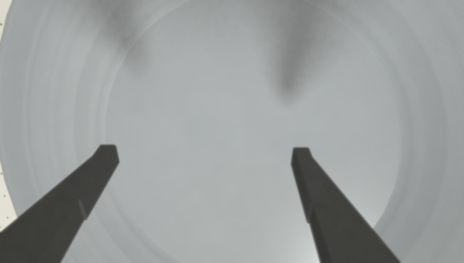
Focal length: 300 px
The picture puts the plate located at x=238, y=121 at a depth of 14 cm.
